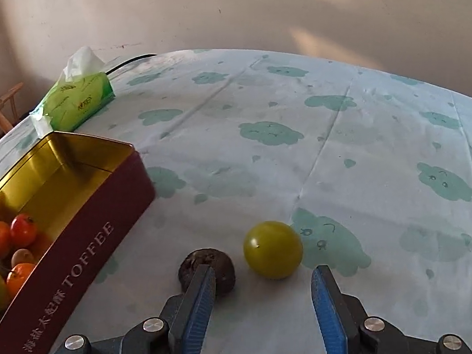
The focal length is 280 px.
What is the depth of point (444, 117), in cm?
30.2
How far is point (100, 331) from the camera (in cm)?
15.0
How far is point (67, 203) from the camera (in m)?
0.23
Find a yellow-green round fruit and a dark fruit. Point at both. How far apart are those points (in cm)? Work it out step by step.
Yellow-green round fruit: pixel (272, 246), depth ≈ 15.6 cm
Dark fruit: pixel (218, 260), depth ≈ 16.4 cm
Gap in the image plane ≈ 3.4 cm
Depth gap = 16.4 − 15.6 = 0.8 cm
Straight-line distance = √(gap in the image plane² + depth gap²) = √(3.4² + 0.8²) = 3.5 cm
